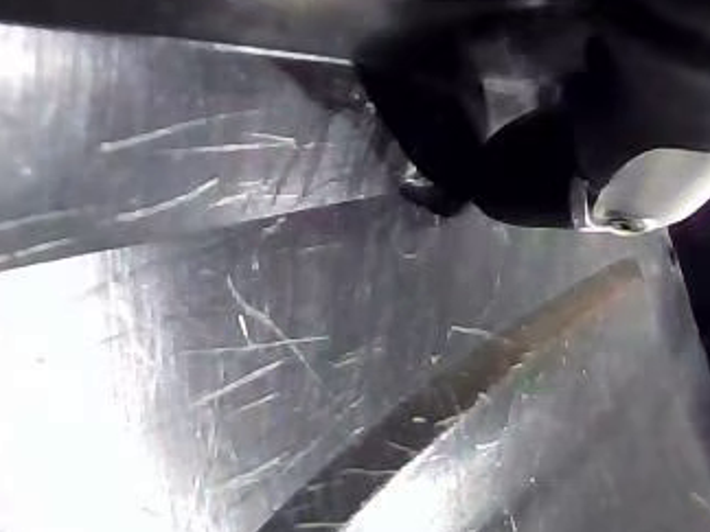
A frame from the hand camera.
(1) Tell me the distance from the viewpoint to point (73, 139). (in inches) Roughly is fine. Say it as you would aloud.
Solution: three inches
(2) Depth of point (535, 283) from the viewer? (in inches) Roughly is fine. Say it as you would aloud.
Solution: five inches
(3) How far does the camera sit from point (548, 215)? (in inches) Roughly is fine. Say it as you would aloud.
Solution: four inches
